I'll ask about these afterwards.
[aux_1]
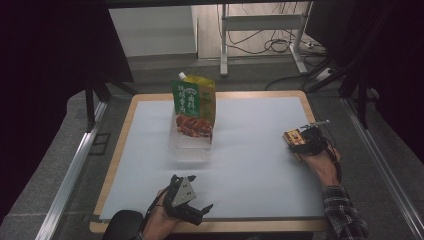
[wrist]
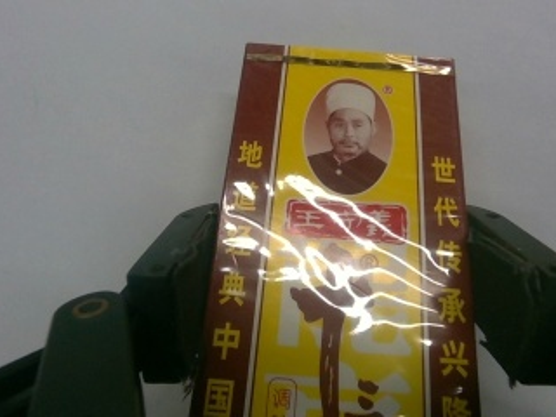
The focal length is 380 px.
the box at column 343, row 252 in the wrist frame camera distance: 75 mm.
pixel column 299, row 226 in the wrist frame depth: 77 mm.
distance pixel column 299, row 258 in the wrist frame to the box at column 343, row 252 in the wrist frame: 9 mm.
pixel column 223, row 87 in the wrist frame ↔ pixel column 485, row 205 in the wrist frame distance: 96 mm.
